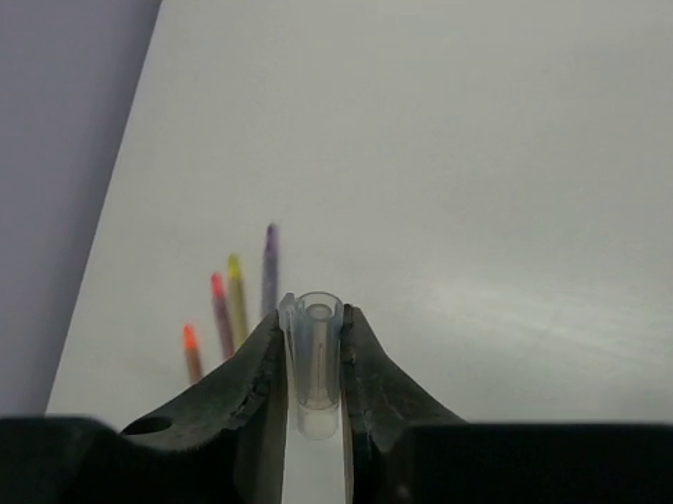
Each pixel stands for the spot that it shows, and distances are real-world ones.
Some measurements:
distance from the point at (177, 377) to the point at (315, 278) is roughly 18.6 centimeters
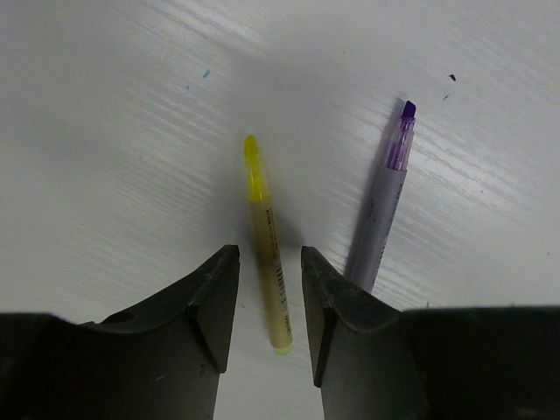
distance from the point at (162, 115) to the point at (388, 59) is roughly 8.9 centimeters
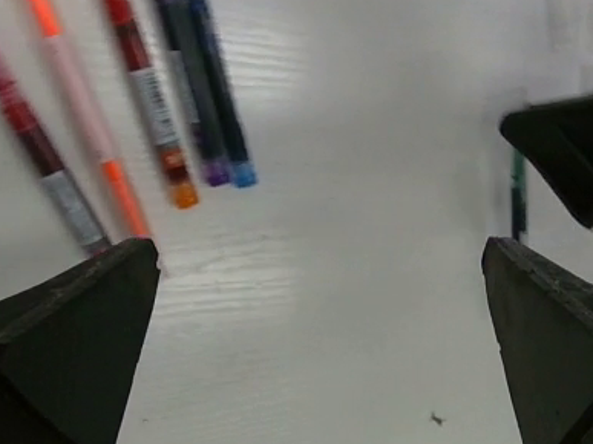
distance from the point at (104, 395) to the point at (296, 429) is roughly 19.6 centimeters
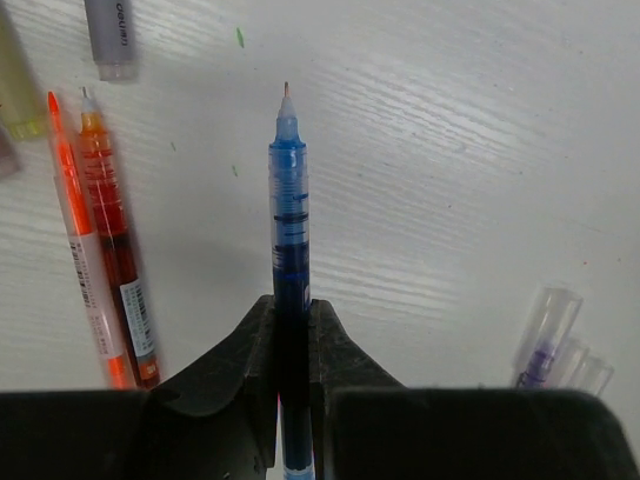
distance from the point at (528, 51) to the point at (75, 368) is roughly 20.9 centimeters
